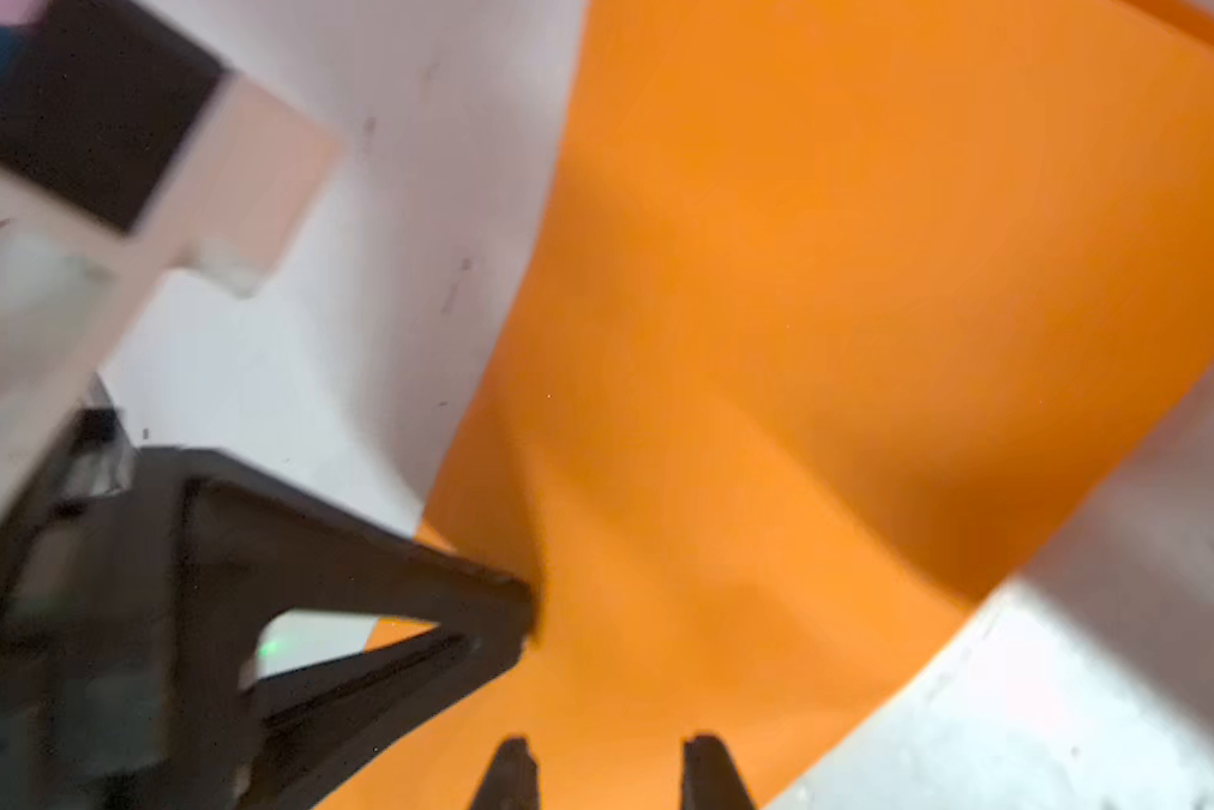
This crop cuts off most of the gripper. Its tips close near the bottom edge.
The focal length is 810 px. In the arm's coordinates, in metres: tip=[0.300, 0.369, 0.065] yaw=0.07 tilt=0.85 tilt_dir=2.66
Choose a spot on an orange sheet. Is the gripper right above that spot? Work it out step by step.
Orange sheet: at (937, 196)
Where the gripper would land: (852, 639)
Offset right in the image ~ 0.016 m
Offset up in the image ~ 0.066 m
Image right, in the arm's axes = (cos(yaw), sin(yaw)) = (cos(0.07), sin(0.07)) = (0.998, 0.070)
Image up, in the arm's axes = (-sin(yaw), cos(yaw)) = (-0.070, 0.998)
Move = offset right * image right + offset up * image up = 0.016 * (0.998, 0.070) + 0.066 * (-0.070, 0.998) = (0.011, 0.067) m
Target = tip + move = (0.300, 0.369) + (0.011, 0.067) = (0.311, 0.436) m
Length of the move = sqrt(0.011**2 + 0.067**2) = 0.068 m
Lined up (within 0.02 m)? 0.068 >= 0.02, so no
